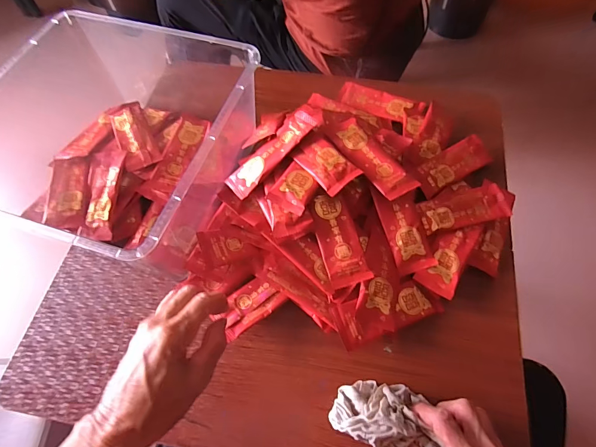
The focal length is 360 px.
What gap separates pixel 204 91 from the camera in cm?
58.4

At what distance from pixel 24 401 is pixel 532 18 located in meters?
2.29

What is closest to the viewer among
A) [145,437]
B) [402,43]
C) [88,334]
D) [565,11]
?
[145,437]

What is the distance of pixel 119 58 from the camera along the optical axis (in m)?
0.56

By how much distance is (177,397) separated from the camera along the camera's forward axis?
0.27 m

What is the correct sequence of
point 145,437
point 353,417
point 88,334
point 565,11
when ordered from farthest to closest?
point 565,11 > point 88,334 > point 353,417 > point 145,437

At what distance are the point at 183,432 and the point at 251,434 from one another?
2.81 inches

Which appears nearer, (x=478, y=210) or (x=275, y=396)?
(x=275, y=396)

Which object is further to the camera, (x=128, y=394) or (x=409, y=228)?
(x=409, y=228)

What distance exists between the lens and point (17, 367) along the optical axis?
417 millimetres

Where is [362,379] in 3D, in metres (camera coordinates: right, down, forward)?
(0.072, 0.171, 0.388)

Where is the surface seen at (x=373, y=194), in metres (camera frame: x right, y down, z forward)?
(0.095, -0.036, 0.440)

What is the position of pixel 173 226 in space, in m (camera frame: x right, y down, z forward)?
(-0.157, 0.004, 0.460)

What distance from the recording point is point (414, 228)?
43.0 centimetres

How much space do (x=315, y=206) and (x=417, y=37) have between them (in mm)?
656

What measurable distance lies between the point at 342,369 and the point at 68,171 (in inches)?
17.59

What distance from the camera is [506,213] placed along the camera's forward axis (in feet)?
1.47

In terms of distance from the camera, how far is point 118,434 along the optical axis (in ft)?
0.82

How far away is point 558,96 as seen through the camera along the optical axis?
1.78m

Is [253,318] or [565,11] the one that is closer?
[253,318]

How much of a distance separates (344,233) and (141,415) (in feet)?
0.87

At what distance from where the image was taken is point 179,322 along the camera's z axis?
0.924ft

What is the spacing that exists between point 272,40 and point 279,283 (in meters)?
0.66
